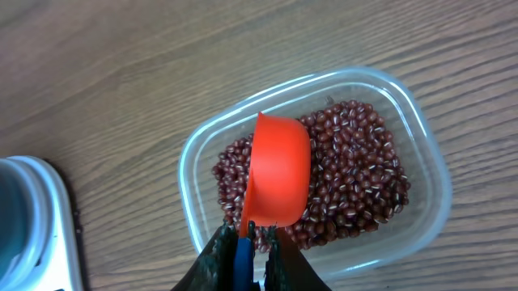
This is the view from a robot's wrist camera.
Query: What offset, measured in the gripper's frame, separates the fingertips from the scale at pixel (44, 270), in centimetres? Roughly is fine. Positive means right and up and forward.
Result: -22, -16, 12
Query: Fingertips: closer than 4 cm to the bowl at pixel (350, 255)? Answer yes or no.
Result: no
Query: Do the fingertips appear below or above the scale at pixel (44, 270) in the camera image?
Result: above
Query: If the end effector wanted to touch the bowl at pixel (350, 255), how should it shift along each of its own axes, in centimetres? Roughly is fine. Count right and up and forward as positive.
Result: 5, -5, 4
